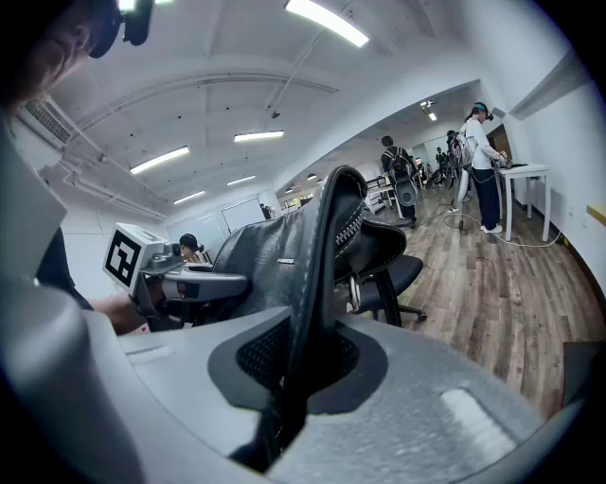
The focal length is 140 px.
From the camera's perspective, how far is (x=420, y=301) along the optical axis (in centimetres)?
89.5

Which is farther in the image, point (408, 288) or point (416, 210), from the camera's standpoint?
point (416, 210)

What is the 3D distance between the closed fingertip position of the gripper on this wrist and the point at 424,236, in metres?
2.352

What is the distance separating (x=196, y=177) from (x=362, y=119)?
18.627 feet

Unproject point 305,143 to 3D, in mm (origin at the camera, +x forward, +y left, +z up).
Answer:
(4010, -69, 3050)

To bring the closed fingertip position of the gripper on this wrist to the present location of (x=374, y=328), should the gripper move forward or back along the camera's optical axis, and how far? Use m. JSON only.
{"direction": "back", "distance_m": 0.039}

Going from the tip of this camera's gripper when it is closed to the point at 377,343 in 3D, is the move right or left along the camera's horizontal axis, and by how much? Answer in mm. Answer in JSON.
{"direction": "right", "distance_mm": 43}

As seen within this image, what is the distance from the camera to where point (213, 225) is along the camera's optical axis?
5.144m

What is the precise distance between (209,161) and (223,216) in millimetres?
2100

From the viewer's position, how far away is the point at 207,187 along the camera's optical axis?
15.430 feet

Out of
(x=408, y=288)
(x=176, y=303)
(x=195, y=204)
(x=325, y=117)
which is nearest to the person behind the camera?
(x=176, y=303)

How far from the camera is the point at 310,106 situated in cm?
306.5

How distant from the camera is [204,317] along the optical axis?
0.551 feet

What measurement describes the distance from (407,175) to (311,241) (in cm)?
302.1

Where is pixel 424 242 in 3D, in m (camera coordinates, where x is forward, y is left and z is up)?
(1.566, -1.610, -0.035)

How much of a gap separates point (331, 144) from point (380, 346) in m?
4.241

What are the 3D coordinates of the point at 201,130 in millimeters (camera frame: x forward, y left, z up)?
(2583, 2525, 2707)

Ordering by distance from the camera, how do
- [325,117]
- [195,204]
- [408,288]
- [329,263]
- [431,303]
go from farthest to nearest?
[195,204] > [325,117] > [408,288] > [431,303] > [329,263]

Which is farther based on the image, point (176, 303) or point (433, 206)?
point (433, 206)

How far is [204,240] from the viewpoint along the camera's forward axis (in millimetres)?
4979

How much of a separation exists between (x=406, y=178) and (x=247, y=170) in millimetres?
5286

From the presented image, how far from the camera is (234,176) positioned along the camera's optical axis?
16.361ft

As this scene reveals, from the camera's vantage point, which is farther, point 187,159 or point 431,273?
point 187,159

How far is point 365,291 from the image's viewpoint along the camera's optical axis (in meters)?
0.688

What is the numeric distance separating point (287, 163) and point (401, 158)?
400.6 centimetres

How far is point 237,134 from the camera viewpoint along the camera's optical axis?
91.70 inches

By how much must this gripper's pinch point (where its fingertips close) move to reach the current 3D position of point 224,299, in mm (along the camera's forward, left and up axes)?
(49, 89, -20)
